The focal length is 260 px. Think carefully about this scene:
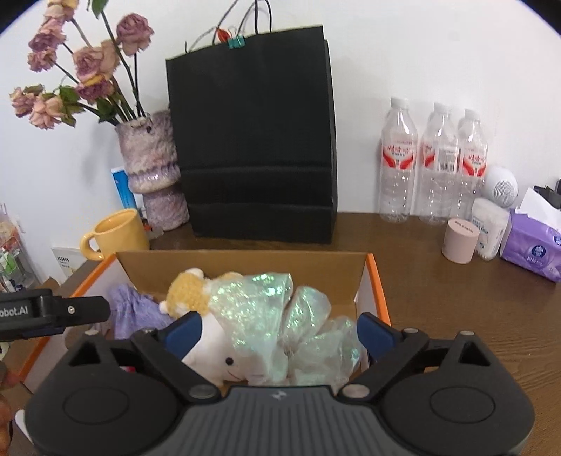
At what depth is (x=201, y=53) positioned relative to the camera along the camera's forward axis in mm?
288

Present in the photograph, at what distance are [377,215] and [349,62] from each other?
29.5 cm

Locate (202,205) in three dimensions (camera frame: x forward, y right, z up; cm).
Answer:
(43.3, -13.5, 8.2)

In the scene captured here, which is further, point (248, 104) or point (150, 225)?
point (150, 225)

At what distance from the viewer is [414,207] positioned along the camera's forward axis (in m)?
0.451

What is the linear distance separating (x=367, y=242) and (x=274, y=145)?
0.211 m

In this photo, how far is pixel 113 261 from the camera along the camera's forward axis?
304mm

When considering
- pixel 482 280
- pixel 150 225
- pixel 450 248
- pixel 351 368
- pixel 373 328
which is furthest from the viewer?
pixel 150 225

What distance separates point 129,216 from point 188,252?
0.779ft

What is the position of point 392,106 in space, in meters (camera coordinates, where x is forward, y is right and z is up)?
(0.353, 0.185, 0.243)

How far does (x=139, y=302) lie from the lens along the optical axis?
0.924 ft

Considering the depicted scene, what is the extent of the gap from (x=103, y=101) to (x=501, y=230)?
2.394 feet

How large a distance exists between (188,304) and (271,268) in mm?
97

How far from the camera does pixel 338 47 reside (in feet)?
1.101

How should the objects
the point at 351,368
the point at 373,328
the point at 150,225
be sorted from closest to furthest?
the point at 373,328 → the point at 351,368 → the point at 150,225

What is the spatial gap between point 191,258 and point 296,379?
0.187 m

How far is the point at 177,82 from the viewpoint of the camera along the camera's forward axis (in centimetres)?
32.1

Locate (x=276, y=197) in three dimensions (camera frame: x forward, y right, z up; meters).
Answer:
(0.389, -0.007, 0.084)

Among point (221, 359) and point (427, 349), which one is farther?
point (221, 359)

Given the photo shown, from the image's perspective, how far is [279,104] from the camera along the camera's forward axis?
30.8 cm

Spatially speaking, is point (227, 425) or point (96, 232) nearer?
point (227, 425)

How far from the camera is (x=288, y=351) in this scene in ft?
0.651

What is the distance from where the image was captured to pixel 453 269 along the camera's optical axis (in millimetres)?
325
